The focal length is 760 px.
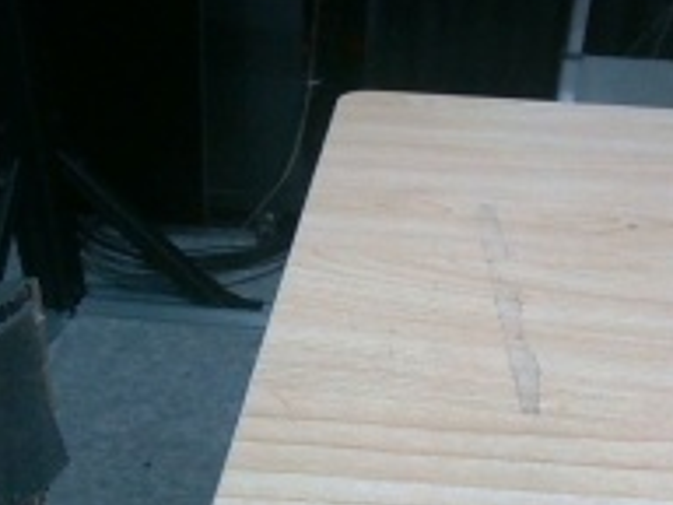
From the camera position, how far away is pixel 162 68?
4.307ft

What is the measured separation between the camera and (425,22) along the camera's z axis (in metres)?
1.32

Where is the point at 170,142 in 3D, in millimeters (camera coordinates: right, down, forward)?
(-300, -198, 1388)

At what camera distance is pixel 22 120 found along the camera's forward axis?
3.328 feet

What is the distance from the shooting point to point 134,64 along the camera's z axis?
1297mm

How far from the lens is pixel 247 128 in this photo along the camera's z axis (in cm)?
140.0

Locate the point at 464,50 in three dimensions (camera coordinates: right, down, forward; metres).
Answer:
(0.224, -0.350, 1.340)

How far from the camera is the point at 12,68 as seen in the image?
38.41 inches

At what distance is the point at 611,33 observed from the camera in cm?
128.5

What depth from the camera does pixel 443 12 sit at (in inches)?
51.82

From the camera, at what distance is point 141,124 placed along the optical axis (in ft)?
4.44
